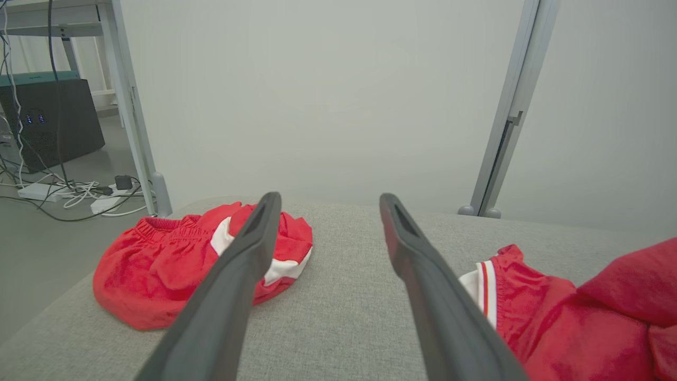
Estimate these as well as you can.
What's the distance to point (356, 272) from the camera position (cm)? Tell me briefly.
Approximately 28.9 centimeters.
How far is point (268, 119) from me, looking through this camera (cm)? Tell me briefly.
Looks like 69.9 centimeters.
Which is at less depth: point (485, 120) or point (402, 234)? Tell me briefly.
Looks like point (402, 234).
